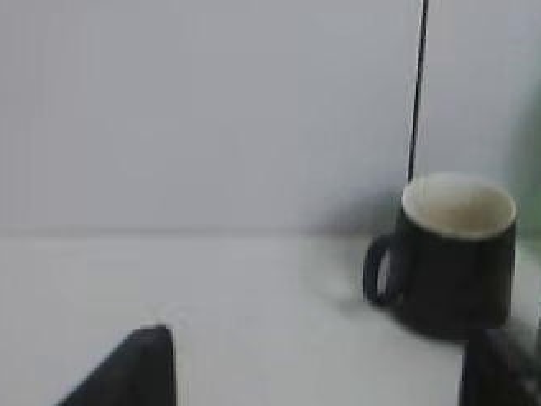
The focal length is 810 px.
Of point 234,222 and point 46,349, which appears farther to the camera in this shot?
point 234,222

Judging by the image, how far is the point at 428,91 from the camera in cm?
62.6

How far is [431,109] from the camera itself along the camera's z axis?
63.4 cm

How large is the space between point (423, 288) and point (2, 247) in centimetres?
34.3

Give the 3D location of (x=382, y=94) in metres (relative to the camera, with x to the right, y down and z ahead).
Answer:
(0.088, -0.085, 0.627)

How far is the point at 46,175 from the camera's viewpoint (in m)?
0.657

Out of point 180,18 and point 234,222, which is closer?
point 180,18

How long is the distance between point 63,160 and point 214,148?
0.121 metres

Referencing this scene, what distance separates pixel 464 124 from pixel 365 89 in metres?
0.087

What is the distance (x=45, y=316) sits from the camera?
59.4cm

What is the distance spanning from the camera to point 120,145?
0.646 m

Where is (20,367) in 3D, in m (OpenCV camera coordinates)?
(-0.165, 0.108, 0.549)

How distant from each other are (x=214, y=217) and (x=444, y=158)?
0.197m

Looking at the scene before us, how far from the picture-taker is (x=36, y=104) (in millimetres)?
629

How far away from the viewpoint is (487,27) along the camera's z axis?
60.0 centimetres

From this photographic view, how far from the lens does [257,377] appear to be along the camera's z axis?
541 mm

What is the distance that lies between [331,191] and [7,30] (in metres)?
0.279

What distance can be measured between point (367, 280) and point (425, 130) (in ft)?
0.488

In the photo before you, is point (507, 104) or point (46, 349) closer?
point (46, 349)

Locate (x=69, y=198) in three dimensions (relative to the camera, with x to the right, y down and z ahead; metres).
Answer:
(-0.163, -0.004, 0.668)

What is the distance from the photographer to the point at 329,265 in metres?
0.652
